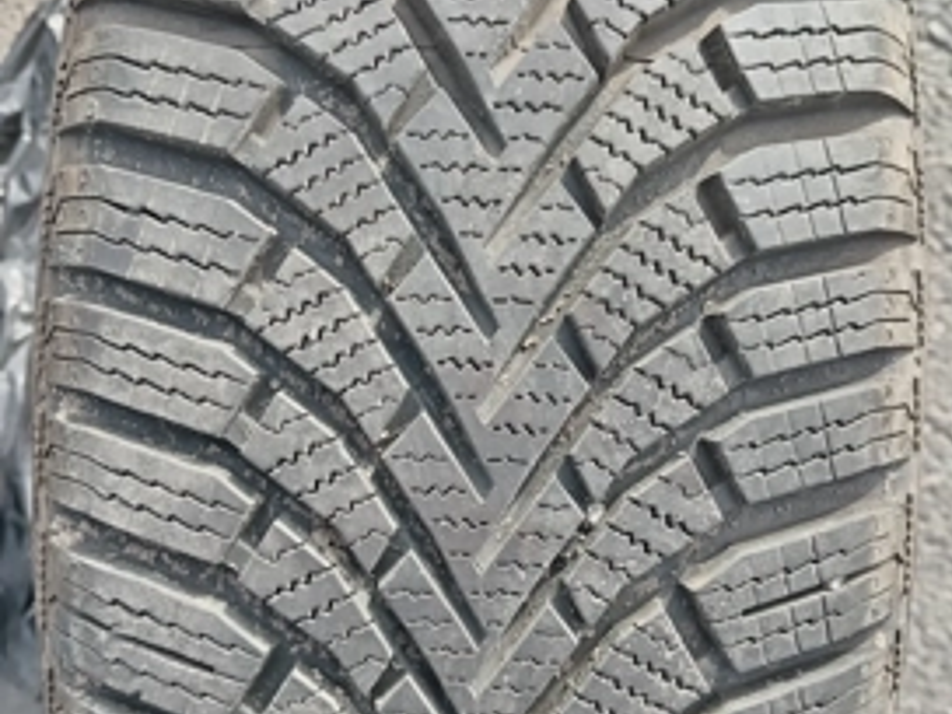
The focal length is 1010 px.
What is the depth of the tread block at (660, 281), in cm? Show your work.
Opposite edges: (571, 334), (710, 222)
Actual size ≈ 3.2 cm
Size in the image = sqrt((710 - 571)^2 + (334 - 222)^2) = 179 px
Depth = focal length * actual size / size in the image = 1010 * 3.2 / 179 = 18.1 cm
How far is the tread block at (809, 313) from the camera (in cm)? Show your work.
Opposite edges: (726, 326), (916, 291)
Actual size ≈ 3.7 cm
Size in the image = sqrt((916 - 726)^2 + (326 - 291)^2) = 193 px
Depth = focal length * actual size / size in the image = 1010 * 3.7 / 193 = 19.4 cm
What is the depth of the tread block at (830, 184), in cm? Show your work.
Opposite edges: (730, 196), (915, 174)
Actual size ≈ 3.8 cm
Size in the image = sqrt((915 - 730)^2 + (196 - 174)^2) = 186 px
Depth = focal length * actual size / size in the image = 1010 * 3.8 / 186 = 20.6 cm
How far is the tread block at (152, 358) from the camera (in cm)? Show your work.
Opposite edges: (51, 324), (253, 387)
Actual size ≈ 4.2 cm
Size in the image = sqrt((253 - 51)^2 + (387 - 324)^2) = 212 px
Depth = focal length * actual size / size in the image = 1010 * 4.2 / 212 = 20.0 cm
